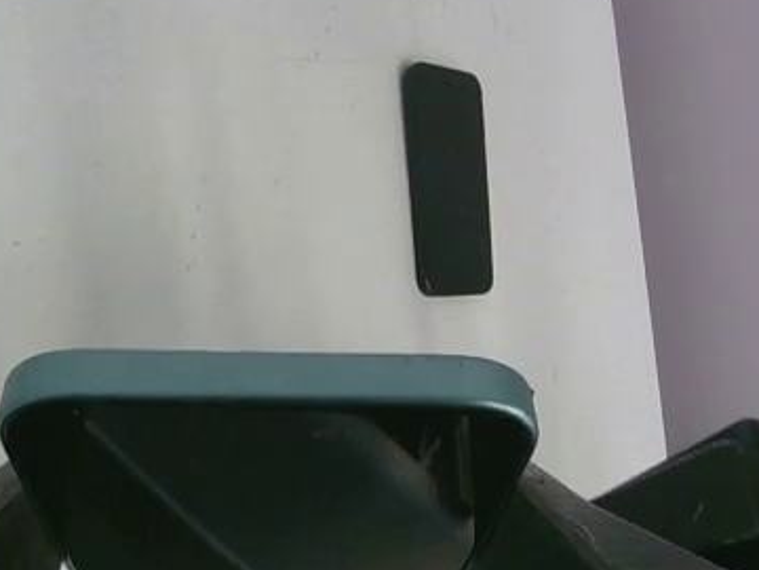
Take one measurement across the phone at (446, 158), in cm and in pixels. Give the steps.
Physical size ≈ 14.7 cm
Endpoints: (440, 66), (455, 294)
Size in the image = √((455 − 440)² + (294 − 66)²) = 228 px
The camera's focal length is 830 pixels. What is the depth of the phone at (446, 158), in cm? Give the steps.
Depth = focal length × physical size / size in the image = 830 × 14.7 / 228 = 53.5 cm
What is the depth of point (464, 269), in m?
0.541
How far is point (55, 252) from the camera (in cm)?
36.0
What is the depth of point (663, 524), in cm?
18.0
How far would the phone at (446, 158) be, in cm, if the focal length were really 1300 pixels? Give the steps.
Depth = focal length × physical size / size in the image = 1300 × 14.7 / 228 = 83.8 cm
